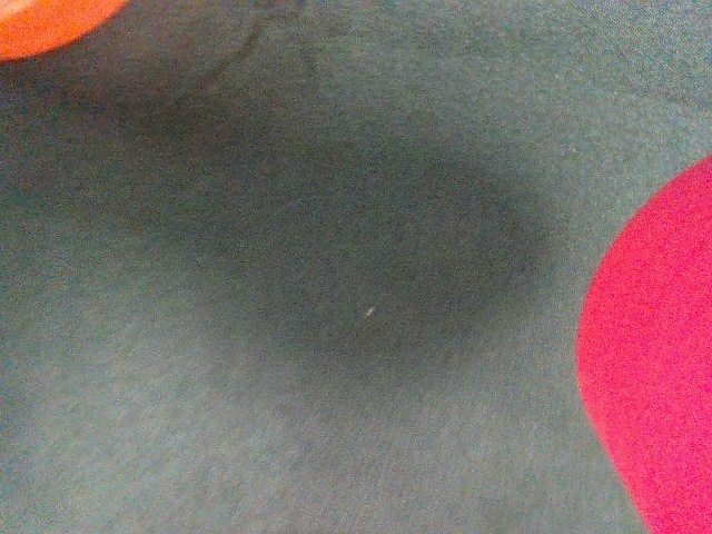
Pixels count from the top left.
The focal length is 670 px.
Q: What's the distance to the point at (244, 372) from the camera position? Answer in inches.
A: Looks like 7.2in.
Q: For this image, determine the depth of the point at (423, 51). Answer in inches.
A: Roughly 7.1in from the viewpoint.
Q: The point at (246, 157) to the point at (455, 314), how far? Answer in inches.
A: Roughly 2.8in.
Q: Give me the direct distance from the point at (278, 511) to the point at (581, 167). Answer in inches.
A: It comes to 4.8in.
Q: Checking: how far is the point at (455, 314) from my camera right now? Answer in inches.
A: The camera is 7.1in from the point at (455, 314).
Q: Work out how far the point at (246, 157) is from the camera's viewpoint. Answer in inches.
A: I'd say 7.1in.
Q: The point at (564, 512) closer than 10in to the lens? True or false?
A: True
